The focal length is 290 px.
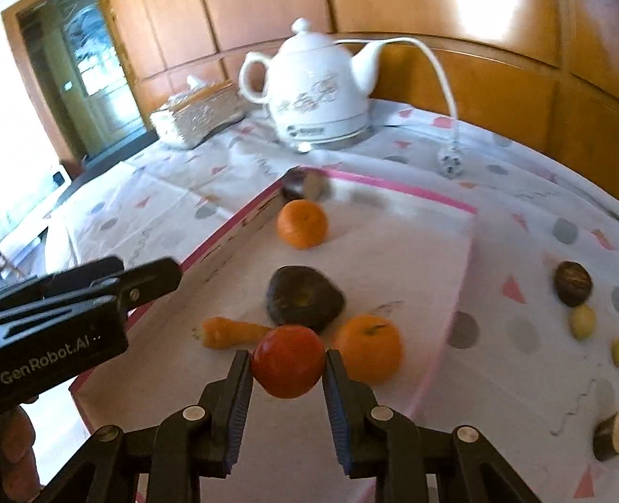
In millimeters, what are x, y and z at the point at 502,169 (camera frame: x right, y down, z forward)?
(258, -114, 315)

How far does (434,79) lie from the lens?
36.7cm

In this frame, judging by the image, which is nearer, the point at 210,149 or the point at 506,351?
the point at 506,351

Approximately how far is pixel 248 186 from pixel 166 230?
0.112 meters

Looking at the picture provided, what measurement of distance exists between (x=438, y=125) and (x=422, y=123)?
0.083 ft

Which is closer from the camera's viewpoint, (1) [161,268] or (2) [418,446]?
(2) [418,446]

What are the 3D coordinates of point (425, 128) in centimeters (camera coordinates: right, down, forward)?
(17.7, -18.7, 38.8)

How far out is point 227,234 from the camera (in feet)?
0.797

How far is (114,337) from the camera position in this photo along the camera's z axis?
74mm

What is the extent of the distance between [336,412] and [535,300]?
20.0 cm

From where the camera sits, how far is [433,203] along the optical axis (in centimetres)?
23.8

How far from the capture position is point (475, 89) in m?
0.329

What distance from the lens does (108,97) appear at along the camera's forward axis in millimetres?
2843

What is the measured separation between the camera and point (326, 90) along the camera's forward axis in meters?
0.336

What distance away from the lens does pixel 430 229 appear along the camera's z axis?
24.1cm

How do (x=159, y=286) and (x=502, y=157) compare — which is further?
(x=502, y=157)

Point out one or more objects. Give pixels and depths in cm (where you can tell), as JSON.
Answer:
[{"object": "pink-edged tray", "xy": [449, 315]}, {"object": "dark avocado-like fruit", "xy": [304, 298], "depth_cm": 17.6}, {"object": "dark chunk", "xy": [304, 185], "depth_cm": 27.1}, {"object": "small carrot", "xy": [232, 331], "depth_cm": 17.6}, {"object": "red tomato", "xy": [289, 360], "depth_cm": 10.1}]

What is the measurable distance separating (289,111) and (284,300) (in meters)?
0.294
